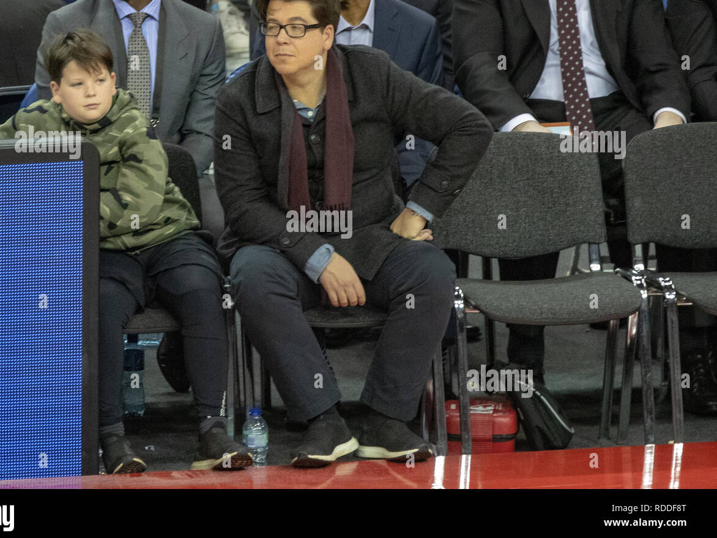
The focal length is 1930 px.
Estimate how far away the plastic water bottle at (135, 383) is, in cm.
664.8
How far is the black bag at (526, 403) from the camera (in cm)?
573.8
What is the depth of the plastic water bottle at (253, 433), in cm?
563.3
